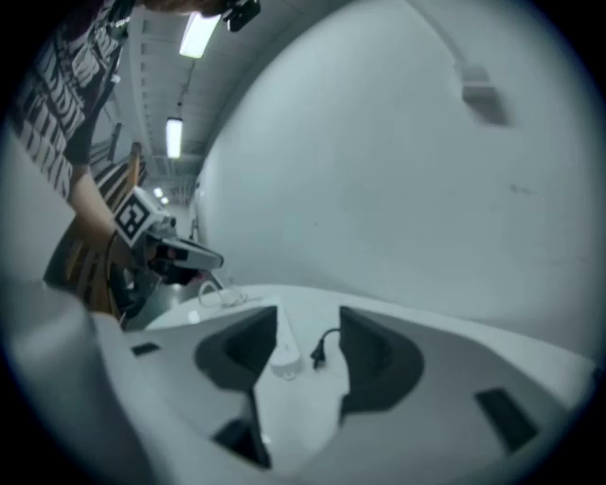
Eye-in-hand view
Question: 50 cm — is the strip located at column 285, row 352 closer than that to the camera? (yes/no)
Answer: yes

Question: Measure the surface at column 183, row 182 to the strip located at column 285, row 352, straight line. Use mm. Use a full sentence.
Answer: The surface at column 183, row 182 and the strip located at column 285, row 352 sit about 5144 mm from each other.

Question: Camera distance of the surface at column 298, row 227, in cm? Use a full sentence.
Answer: Looking through the camera, the surface at column 298, row 227 is about 58.6 cm away.

